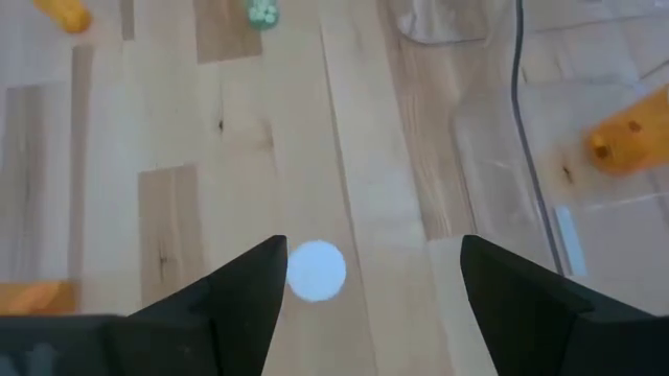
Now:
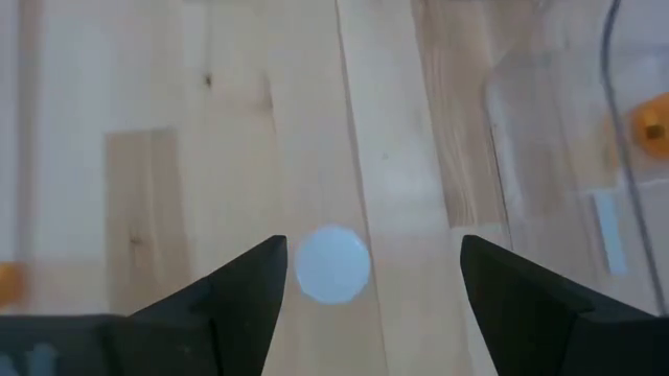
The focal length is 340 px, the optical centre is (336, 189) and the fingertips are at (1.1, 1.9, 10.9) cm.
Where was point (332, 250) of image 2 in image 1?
[316, 259]
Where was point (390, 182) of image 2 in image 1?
[374, 202]
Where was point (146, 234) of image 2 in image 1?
[172, 253]
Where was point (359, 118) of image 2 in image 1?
[346, 150]
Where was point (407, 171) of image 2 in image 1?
[388, 193]
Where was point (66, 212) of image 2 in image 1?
[108, 237]
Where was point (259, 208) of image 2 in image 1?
[262, 228]
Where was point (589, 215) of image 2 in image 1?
[553, 226]
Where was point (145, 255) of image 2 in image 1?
[171, 271]
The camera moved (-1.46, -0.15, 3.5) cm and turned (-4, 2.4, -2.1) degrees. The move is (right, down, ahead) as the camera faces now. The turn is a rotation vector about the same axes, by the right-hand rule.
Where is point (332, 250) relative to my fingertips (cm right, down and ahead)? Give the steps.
Match in image 1: (316, 259)
Lens distortion: small
Without the rotation = (316, 259) rotated by (4, -2.4, 2.1) degrees = (300, 234)
Disparity in x = 300 - 332 = -32 px
Pixels from centre = 300 - 336 = -36 px
Depth = (focal length * move right - pixels from centre * move ahead) / disparity = (340 * (-1.46) - (-36) * 3.5) / (-32) = (-496.4 - (-126)) / (-32) = -370.4 / (-32) = 11.6 cm
Right of the camera = (x - centre x) * depth / focal length = (332 - 336) * 11.6 / 340 = -0.1 cm
Down from the camera = (y - centre y) * depth / focal length = (250 - 189) * 11.6 / 340 = 2.1 cm
Offset = (right, down, depth) - fingertips = (-0.1, 2.1, 11.6) - (1.1, 1.9, 10.9) = (-1.2, 0.2, 0.7) cm
Between the fingers? maybe
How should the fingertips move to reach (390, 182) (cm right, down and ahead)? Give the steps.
Match in image 1: (374, 202)
Lens distortion: small
Without the rotation = (374, 202) rotated by (4, -2.4, 2.1) degrees = (360, 179)
Disparity in x = 360 - 390 = -30 px
Pixels from centre = 360 - 336 = 24 px
Depth = (focal length * move right - pixels from centre * move ahead) / disparity = (340 * (-1.46) - 24 * 3.5) / (-30) = (-496.4 - 84) / (-30) = -580.4 / (-30) = 19.3 cm
Right of the camera = (x - centre x) * depth / focal length = (390 - 336) * 19.3 / 340 = 3.1 cm
Down from the camera = (y - centre y) * depth / focal length = (182 - 189) * 19.3 / 340 = -0.4 cm
Offset = (right, down, depth) - fingertips = (3.1, -0.4, 19.3) - (1.1, 1.9, 10.9) = (2.0, -2.3, 8.4) cm
Between the fingers? no
